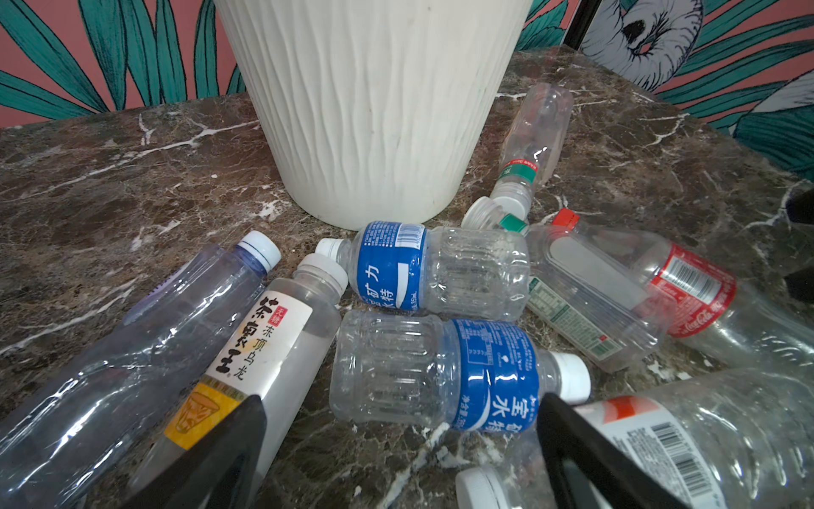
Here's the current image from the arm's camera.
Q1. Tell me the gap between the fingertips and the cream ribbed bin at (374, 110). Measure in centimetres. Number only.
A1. 16.5

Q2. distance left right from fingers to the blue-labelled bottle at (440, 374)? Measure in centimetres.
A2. right 2.5

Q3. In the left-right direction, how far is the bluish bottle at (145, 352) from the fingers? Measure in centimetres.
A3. left 14.6

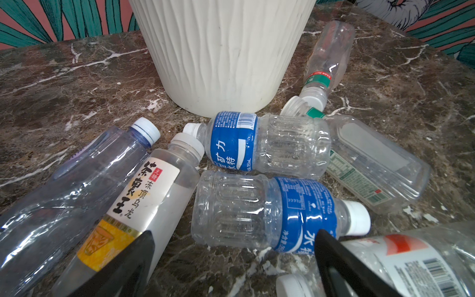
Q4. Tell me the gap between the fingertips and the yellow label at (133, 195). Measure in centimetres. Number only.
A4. 9.3

